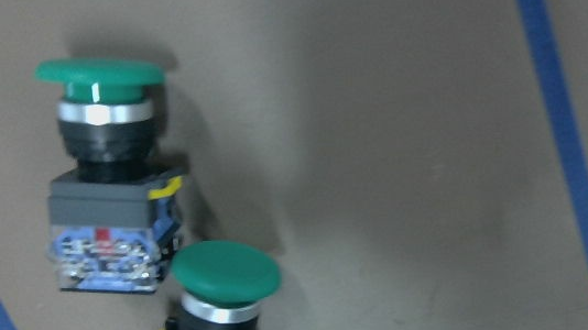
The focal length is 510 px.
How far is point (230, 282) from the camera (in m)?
0.176
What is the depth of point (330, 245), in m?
0.206
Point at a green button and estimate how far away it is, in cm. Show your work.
Position in the image: (226, 274)
Opposite edges: (174, 274), (280, 274)
Span in the image = 280 - 174 = 106 px
True span ≈ 3.7 cm
Depth = focal length * true span / span in the image = 510 * 3.7 / 106 = 17.8 cm
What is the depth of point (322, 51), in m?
0.188
